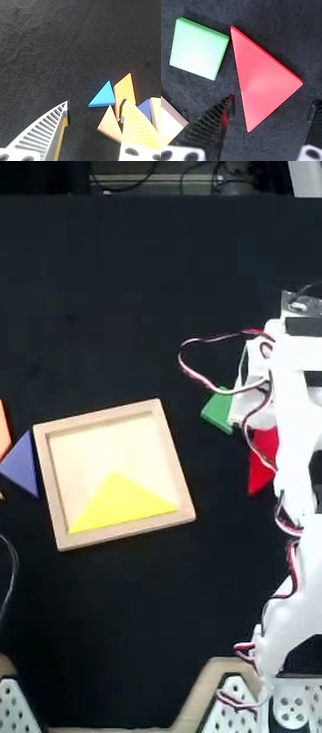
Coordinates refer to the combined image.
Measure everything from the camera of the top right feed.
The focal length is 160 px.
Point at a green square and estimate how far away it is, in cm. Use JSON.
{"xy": [198, 48], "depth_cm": 11.4}
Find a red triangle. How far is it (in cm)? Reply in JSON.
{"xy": [261, 83], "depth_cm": 13.1}
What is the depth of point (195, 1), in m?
0.11
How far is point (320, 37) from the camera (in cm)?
11.4
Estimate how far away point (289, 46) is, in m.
0.12
